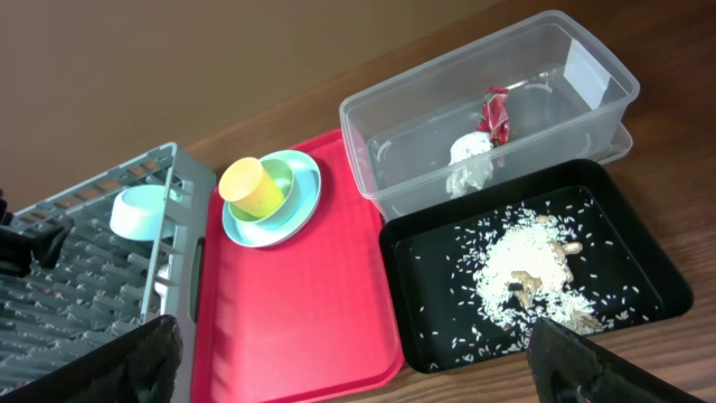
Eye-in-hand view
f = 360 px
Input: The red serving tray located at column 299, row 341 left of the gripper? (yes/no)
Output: yes
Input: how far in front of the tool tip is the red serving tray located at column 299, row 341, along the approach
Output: 27.7 centimetres
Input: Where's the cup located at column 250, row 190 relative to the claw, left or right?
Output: left
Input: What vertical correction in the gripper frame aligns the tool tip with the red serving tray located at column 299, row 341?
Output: down: 28.9 centimetres
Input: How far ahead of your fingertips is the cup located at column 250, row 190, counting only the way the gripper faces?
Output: 40.1 centimetres
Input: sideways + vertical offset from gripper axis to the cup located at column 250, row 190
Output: left: 15.1 centimetres / down: 13.0 centimetres
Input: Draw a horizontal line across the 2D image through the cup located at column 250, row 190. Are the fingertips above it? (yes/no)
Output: no
